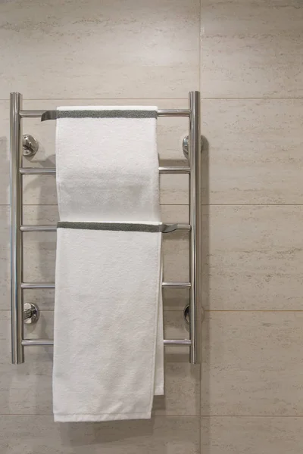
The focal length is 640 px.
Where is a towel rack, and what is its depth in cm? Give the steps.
Location: (48, 171)
Edges: (12, 250), (201, 205)
Span in pixels = √((201 - 12)² + (250 - 205)²) = 194 px
Physical span ≈ 51.9 cm
Depth = focal length × physical span / span in pixels = 640 × 51.9 / 194 = 171.2 cm
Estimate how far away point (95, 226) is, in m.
1.67
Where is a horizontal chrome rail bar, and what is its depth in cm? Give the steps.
Location: (53, 170)
Edges: (20, 170), (189, 169)
Span in pixels = √((189 - 20)² + (170 - 169)²) = 169 px
Physical span ≈ 45.7 cm
Depth = focal length × physical span / span in pixels = 640 × 45.7 / 169 = 173.1 cm
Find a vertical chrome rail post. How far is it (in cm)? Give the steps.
Location: (195, 223)
Edges: (195, 91), (195, 362)
Span in pixels = 362 - 91 = 271 px
Physical span ≈ 72.2 cm
Depth = focal length × physical span / span in pixels = 640 × 72.2 / 271 = 170.5 cm
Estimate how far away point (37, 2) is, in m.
1.84
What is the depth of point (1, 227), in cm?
184.8
